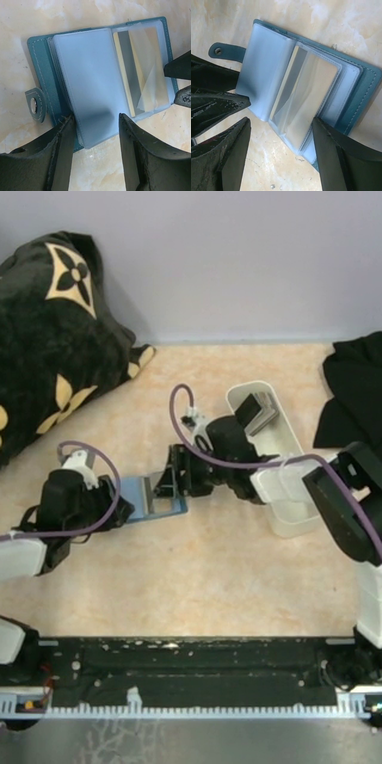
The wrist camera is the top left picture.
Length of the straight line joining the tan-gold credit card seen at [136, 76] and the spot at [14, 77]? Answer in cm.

11.4 cm

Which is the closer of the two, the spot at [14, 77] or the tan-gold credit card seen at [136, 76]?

the spot at [14, 77]

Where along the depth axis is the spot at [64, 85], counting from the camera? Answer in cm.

14.5 cm

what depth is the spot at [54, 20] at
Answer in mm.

149 mm

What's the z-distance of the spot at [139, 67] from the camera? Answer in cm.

17.9 cm

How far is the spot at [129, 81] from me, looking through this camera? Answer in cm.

17.4 cm

